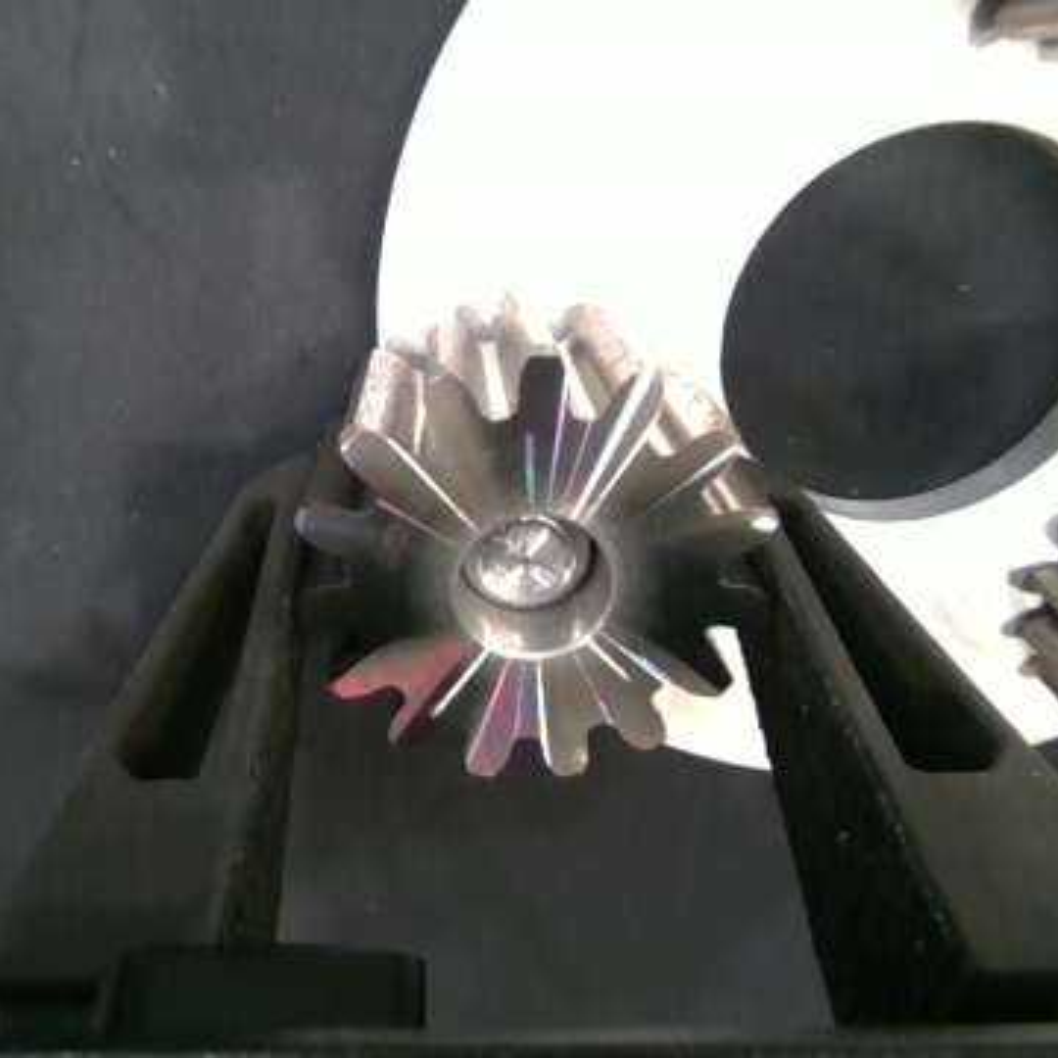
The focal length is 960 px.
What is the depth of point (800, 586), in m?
0.095
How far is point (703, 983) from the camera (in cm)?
18.0
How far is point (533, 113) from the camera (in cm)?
11.5
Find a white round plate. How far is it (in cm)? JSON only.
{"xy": [648, 121], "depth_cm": 11.5}
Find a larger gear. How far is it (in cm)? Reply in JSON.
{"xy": [536, 565], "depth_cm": 10.1}
